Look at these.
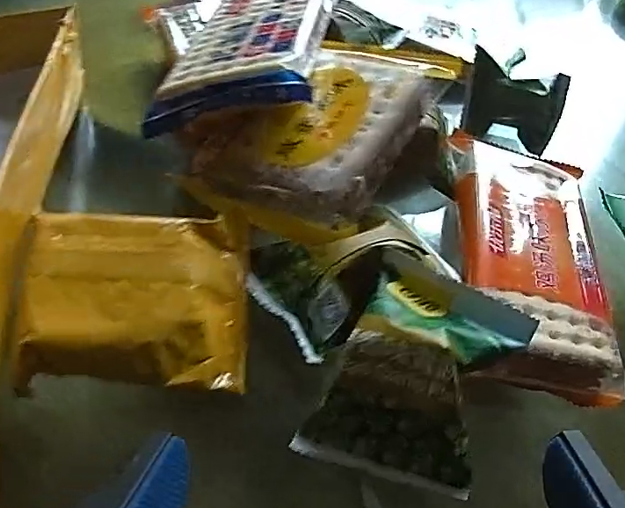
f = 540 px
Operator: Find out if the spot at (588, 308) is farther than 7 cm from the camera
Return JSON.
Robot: {"estimate": true}
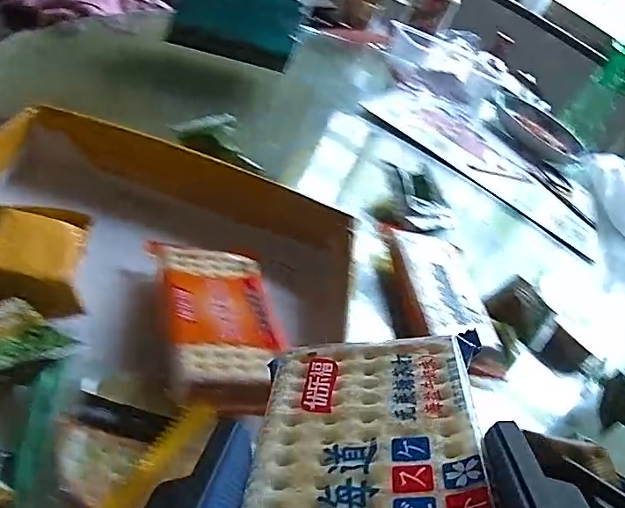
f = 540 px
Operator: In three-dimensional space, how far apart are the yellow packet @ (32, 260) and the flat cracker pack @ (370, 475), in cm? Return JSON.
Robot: {"estimate_cm": 19.7}
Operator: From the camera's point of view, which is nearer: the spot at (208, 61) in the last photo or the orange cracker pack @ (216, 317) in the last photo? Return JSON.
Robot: {"estimate": "orange cracker pack @ (216, 317) in the last photo"}
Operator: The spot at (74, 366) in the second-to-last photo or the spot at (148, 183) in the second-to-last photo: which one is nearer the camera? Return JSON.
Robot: {"estimate": "spot at (74, 366) in the second-to-last photo"}
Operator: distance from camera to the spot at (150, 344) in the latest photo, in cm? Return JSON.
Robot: {"estimate_cm": 25.7}
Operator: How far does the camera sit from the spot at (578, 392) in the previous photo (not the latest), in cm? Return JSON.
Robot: {"estimate_cm": 16.1}
